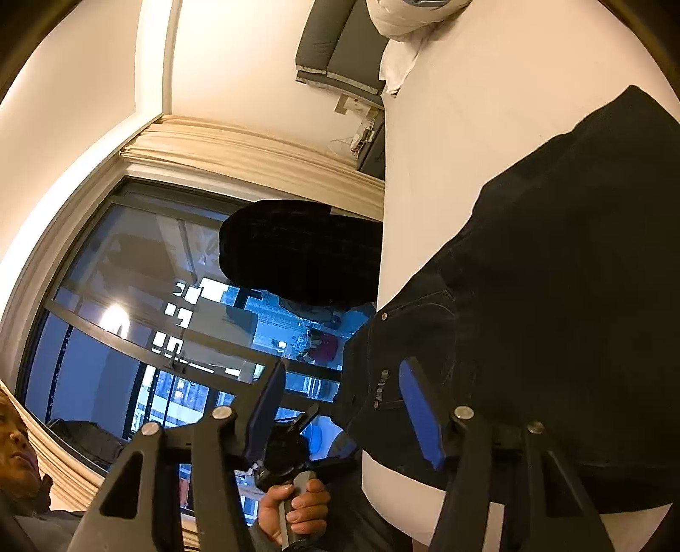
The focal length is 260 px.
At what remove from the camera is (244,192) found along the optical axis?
1.81 m

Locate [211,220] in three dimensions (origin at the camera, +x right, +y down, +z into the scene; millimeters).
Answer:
(-998, -563, 1860)

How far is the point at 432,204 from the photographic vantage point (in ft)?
1.19

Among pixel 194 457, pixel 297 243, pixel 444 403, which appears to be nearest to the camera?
pixel 194 457

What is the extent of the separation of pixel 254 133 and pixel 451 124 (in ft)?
6.99

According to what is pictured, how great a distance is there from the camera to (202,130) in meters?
1.75

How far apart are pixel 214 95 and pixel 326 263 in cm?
197.8

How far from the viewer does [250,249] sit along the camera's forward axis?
47.15 inches

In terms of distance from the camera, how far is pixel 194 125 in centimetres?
177.7

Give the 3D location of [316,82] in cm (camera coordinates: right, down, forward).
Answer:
(-16.4, -156.0, 150.7)

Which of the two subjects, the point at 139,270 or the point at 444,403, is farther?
the point at 139,270

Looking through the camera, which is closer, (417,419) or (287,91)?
(417,419)

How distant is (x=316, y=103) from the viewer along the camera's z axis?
67.88 inches

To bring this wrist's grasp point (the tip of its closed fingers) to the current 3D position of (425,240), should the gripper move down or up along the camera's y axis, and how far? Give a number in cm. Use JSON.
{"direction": "up", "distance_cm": 11.0}

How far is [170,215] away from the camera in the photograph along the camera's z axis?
5.795 feet

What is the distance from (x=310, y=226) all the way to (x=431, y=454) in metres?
1.25

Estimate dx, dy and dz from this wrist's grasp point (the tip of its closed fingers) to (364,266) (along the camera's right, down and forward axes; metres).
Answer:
(0.125, -0.157, 1.140)

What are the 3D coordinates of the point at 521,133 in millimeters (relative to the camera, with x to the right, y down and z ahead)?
(187, -161, 183)

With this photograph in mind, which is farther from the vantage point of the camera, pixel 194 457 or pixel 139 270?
pixel 139 270

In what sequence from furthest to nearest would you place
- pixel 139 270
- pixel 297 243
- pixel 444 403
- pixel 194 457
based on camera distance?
pixel 139 270 > pixel 297 243 > pixel 444 403 > pixel 194 457

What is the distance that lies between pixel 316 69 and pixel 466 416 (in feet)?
7.08

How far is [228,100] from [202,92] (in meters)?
0.30

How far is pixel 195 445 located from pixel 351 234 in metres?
1.28

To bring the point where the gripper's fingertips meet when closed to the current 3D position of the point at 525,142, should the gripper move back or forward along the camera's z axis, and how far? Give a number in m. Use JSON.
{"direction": "forward", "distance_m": 0.049}

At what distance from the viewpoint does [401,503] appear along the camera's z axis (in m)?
0.20

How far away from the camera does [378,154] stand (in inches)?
69.50

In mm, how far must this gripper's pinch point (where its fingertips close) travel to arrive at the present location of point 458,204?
260
